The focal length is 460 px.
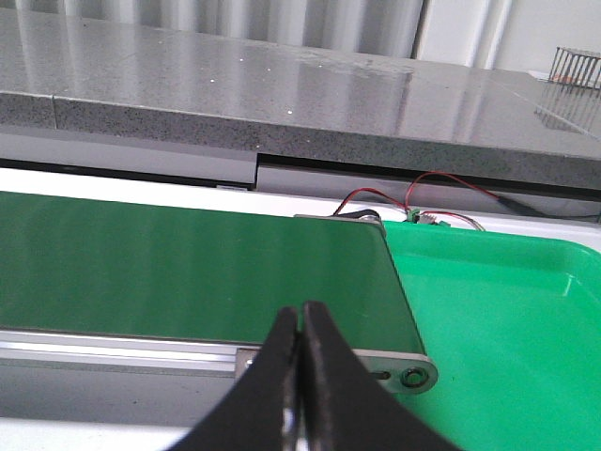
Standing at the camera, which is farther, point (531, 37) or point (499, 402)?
point (531, 37)

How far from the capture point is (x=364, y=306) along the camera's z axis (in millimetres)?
300

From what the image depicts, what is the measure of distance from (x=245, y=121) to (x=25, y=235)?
0.27 metres

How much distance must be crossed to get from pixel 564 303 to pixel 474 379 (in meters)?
0.16

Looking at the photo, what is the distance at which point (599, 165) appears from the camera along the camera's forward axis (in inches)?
21.84

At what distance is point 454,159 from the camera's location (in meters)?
0.55

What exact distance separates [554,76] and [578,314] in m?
0.81

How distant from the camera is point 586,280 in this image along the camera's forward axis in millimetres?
462

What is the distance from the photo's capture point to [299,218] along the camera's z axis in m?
0.39

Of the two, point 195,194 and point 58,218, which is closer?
point 58,218

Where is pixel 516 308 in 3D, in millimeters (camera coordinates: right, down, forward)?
(199, 85, 424)

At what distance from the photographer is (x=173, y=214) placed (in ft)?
1.23

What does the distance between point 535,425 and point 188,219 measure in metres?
0.29

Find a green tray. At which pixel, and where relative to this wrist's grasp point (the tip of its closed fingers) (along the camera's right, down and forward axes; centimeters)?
(506, 310), offset (18.5, 5.4, 30.3)

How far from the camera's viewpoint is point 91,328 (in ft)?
0.85

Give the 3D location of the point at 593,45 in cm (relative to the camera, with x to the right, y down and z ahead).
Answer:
(68.2, -39.0, 107.5)

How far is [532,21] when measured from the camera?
41.13 inches

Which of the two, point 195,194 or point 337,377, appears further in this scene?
point 195,194
